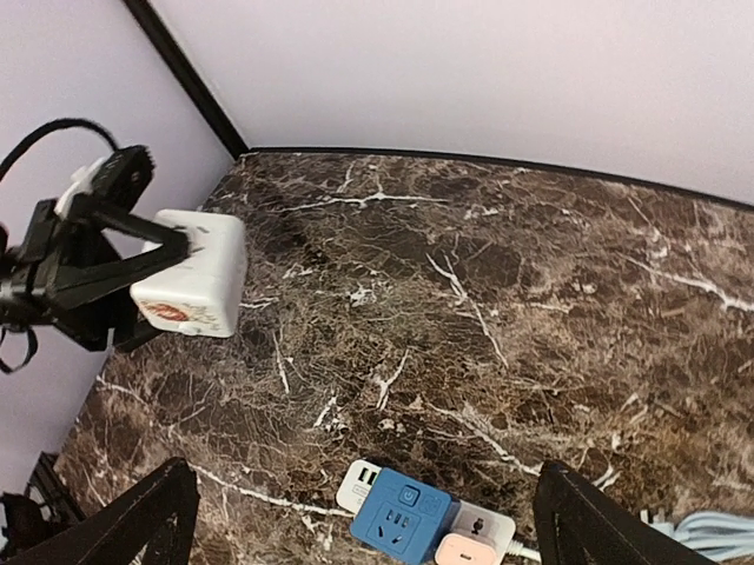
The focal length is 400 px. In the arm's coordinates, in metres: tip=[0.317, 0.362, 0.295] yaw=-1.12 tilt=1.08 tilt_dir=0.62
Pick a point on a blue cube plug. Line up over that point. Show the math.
Blue cube plug: pixel (404, 518)
Spot straight below the gripper: (463, 511)
Gap right in the picture ~ -0.035 m
Gap up in the picture ~ -0.004 m
Picture right, in the arm's axes = (cos(yaw), sin(yaw)) = (cos(-1.12), sin(-1.12)) = (0.436, -0.900)
Picture up, in the arm's axes = (-sin(yaw), cos(yaw)) = (0.900, 0.436)
Move = gap right * picture right + gap up * picture up = -0.035 * (0.436, -0.900) + (-0.004) * (0.900, 0.436) = (-0.019, 0.030) m
Target = tip + move = (0.317, 0.362) + (-0.019, 0.030) = (0.298, 0.392) m
Length of the move = sqrt((-0.019)**2 + 0.030**2) = 0.036 m
Lined up before the move (within 0.02 m)? 0.036 >= 0.02, so no
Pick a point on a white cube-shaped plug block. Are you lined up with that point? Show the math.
White cube-shaped plug block: pixel (192, 299)
Spot straight below the gripper: (463, 511)
Gap right in the picture ~ -0.104 m
Gap up in the picture ~ 0.095 m
Picture right, in the arm's axes = (cos(yaw), sin(yaw)) = (cos(-1.12), sin(-1.12)) = (0.436, -0.900)
Picture up, in the arm's axes = (-sin(yaw), cos(yaw)) = (0.900, 0.436)
Move = gap right * picture right + gap up * picture up = -0.104 * (0.436, -0.900) + 0.095 * (0.900, 0.436) = (0.040, 0.135) m
Target = tip + move = (0.317, 0.362) + (0.040, 0.135) = (0.357, 0.497) m
Length of the move = sqrt(0.040**2 + 0.135**2) = 0.141 m
Lined up (within 0.02 m)? 0.141 >= 0.02, so no
